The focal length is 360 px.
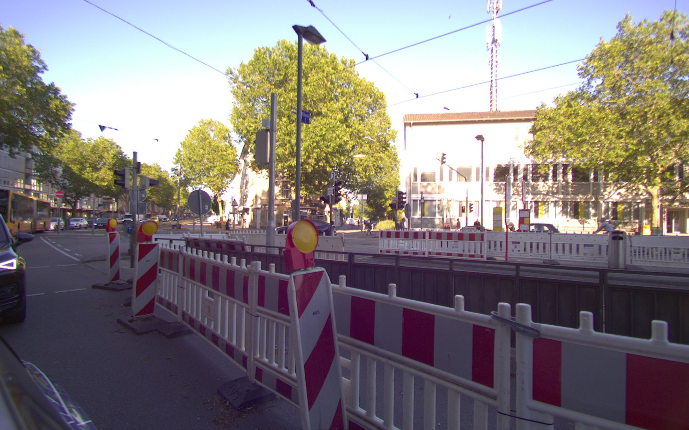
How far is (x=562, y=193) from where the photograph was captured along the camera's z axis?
119 ft

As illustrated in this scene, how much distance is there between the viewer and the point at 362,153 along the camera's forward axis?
48458 mm

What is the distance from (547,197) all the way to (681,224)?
1256 cm

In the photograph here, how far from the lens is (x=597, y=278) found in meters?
9.64

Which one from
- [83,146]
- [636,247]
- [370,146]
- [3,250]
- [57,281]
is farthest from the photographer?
[83,146]

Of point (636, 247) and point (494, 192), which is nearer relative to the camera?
point (636, 247)

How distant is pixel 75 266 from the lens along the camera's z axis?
11.0m

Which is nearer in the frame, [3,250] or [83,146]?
[3,250]

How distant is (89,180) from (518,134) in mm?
68389

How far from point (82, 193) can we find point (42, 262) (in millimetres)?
62941

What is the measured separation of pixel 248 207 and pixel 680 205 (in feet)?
189

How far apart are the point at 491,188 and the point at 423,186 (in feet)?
22.9

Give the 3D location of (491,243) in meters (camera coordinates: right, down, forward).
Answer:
(5.71, 1.10, 13.39)

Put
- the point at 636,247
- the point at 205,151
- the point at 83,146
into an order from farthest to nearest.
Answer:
the point at 83,146 → the point at 205,151 → the point at 636,247

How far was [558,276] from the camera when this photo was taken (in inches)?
394

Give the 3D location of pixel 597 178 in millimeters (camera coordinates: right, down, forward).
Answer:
(25871, -3388, 35822)

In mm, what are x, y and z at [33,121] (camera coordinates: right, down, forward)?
(-29845, -8796, 34962)

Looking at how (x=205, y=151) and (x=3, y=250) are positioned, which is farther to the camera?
(x=205, y=151)

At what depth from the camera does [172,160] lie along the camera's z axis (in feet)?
214

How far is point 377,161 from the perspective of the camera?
47.8m

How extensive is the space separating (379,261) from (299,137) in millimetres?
8836

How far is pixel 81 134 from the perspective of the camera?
231 feet

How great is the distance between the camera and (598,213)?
118 feet
